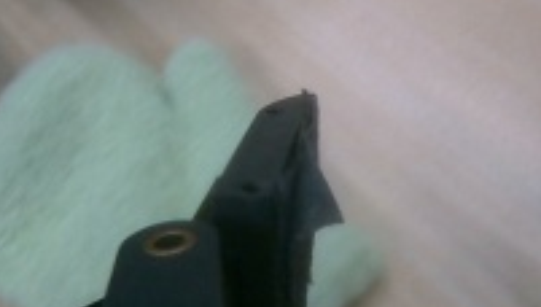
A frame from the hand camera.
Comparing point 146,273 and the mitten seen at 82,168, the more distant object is the mitten seen at 82,168.
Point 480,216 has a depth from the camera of 14.1 cm.
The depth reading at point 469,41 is 16.1 cm.
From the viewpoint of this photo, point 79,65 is 17.1 cm away.
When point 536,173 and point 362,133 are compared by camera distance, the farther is point 362,133.
